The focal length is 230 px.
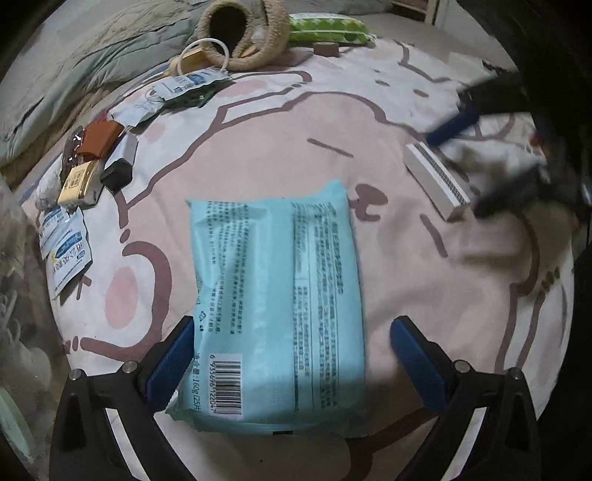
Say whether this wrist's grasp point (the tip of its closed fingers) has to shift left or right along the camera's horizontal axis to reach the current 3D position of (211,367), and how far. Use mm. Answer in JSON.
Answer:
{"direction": "left", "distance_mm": 36}

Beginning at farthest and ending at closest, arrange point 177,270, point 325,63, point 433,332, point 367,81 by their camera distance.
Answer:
point 325,63, point 367,81, point 177,270, point 433,332

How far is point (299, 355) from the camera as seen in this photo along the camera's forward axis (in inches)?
3.55

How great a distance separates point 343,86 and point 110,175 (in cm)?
28.8

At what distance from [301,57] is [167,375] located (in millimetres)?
421

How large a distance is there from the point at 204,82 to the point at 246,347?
31.0 cm

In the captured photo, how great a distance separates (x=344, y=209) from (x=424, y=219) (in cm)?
6.6

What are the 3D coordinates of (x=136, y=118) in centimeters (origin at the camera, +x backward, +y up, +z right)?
(-20.9, 18.0, -20.8)

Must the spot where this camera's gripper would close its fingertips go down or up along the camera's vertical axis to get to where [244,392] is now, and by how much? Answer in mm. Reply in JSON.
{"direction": "down", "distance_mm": 24}

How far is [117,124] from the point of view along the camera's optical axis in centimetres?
17.5

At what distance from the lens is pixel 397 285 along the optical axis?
124mm

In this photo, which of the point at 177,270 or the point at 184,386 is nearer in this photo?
the point at 184,386

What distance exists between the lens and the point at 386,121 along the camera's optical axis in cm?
18.9

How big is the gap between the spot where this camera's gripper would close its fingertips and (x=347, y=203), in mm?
72

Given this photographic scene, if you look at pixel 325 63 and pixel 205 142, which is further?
pixel 325 63

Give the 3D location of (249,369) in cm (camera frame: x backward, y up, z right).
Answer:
(-8.7, -4.9, -1.9)

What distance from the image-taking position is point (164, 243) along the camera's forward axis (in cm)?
15.0

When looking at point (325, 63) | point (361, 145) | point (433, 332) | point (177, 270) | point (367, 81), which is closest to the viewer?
point (433, 332)

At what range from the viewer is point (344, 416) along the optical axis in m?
0.09

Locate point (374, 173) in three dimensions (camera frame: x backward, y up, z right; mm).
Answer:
(-160, 61, 62)

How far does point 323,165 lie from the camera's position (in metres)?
0.17

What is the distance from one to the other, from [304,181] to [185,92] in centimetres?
21.4

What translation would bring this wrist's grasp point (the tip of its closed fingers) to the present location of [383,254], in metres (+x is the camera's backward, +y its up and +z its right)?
(-0.002, 0.034, 0.056)

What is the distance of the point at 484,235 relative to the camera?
0.13 m

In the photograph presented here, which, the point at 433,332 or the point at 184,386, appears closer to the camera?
the point at 184,386

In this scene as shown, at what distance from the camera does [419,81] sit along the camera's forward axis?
23.6 cm
